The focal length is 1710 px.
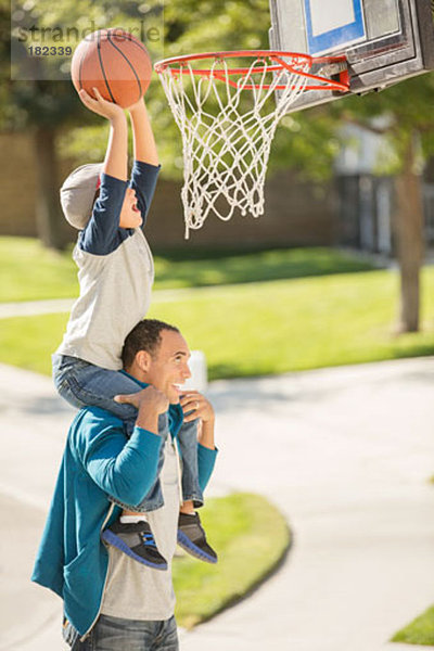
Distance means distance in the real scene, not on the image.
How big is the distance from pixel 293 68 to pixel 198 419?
2273 mm

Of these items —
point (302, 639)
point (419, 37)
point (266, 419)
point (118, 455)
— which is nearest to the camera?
point (118, 455)

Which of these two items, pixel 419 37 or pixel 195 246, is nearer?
pixel 419 37

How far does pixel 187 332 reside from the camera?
2778 centimetres

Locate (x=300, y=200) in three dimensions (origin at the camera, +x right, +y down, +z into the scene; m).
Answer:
(2.54, -3.83, 52.24)

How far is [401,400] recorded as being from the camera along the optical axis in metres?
19.5

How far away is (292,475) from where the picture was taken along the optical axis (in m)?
14.8

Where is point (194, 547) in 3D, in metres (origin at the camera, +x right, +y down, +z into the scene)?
(-0.07, 0.74, 5.73)

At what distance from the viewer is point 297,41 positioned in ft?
25.4

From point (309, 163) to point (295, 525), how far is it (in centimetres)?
1153

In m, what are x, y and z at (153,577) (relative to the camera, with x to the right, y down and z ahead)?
(-0.20, 0.80, 5.44)

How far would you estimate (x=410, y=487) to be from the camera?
45.7 feet

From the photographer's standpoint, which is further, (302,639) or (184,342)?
(302,639)

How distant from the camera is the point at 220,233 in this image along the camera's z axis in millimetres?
50758

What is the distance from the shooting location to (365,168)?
47235 millimetres

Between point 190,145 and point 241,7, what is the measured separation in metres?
14.2

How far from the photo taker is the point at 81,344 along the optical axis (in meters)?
5.32

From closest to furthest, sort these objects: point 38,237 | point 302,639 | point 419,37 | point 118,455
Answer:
1. point 118,455
2. point 419,37
3. point 302,639
4. point 38,237

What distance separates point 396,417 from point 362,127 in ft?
22.1

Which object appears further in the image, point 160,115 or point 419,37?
point 160,115

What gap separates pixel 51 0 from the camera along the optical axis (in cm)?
2167

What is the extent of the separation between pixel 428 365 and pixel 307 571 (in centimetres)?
1192

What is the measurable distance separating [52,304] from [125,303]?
27939 mm
